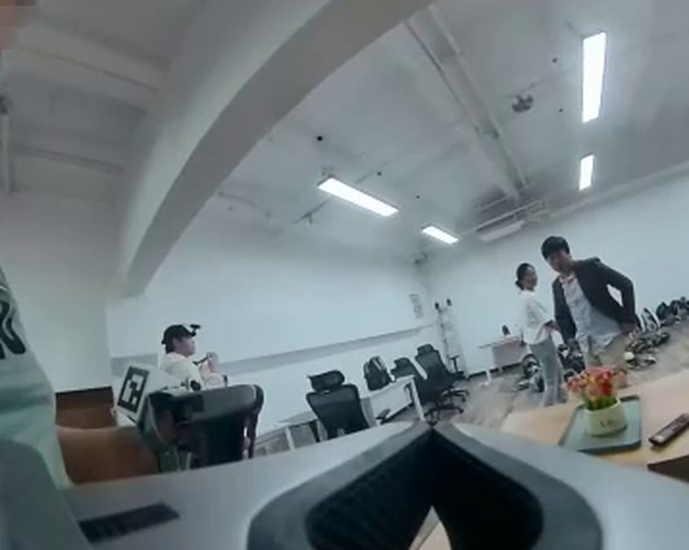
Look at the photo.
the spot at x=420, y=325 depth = 5.90 meters.
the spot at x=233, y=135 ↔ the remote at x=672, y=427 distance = 1.73 meters.
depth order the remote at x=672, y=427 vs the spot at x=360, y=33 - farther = The spot at x=360, y=33.
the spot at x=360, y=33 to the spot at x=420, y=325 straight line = 5.64 meters.
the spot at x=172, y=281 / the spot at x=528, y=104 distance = 3.71 meters.
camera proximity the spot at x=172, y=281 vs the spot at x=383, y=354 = The spot at x=172, y=281.
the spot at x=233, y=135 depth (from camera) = 1.16 meters.
